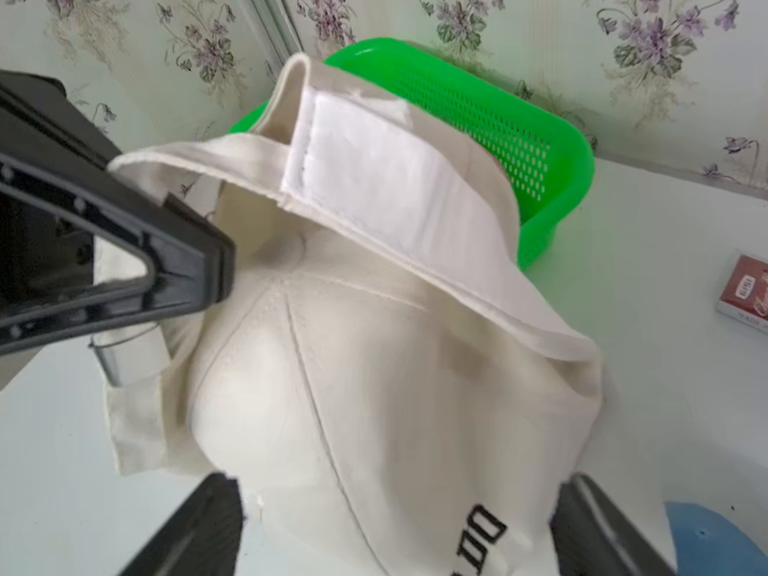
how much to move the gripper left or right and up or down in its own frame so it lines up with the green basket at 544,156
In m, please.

Go 0.145 m right and 0.067 m down.

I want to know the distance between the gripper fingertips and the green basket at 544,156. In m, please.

0.410 m, roughly.

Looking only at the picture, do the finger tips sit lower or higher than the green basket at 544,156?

In the picture, the finger tips appear lower than the green basket at 544,156.

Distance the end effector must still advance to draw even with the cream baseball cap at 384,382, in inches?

I'd say 1.8 in.

